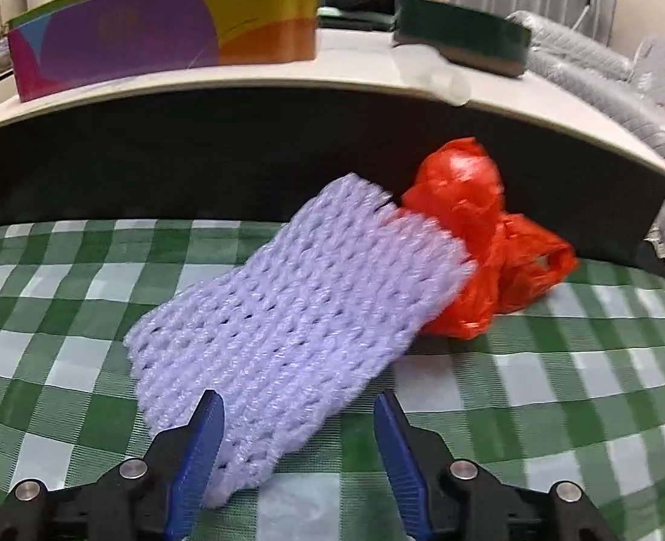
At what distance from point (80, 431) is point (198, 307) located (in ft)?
0.266

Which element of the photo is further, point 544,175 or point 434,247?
point 544,175

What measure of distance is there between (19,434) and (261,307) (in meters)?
0.137

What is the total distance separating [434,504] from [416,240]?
0.319 ft

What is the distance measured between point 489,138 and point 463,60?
5.65 inches

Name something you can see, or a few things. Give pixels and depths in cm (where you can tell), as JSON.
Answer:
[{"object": "purple foam net", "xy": [294, 322]}, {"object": "red plastic bag", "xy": [482, 249], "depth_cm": 14.6}]

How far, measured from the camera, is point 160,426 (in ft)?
0.405

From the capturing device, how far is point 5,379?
0.135 meters

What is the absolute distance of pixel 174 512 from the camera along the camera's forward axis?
6.0 cm

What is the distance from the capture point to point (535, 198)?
21.9 cm

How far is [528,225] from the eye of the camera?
0.190 metres

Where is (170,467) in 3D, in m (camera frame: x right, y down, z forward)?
(-0.037, 0.046, 0.072)

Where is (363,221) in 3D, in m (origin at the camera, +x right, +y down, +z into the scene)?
(0.013, -0.021, 0.158)

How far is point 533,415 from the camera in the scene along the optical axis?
0.153m

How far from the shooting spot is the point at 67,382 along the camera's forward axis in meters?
0.142

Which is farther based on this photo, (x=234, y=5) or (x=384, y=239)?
(x=234, y=5)

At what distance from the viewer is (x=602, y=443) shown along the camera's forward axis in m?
0.140

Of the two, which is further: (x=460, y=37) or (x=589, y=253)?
(x=460, y=37)
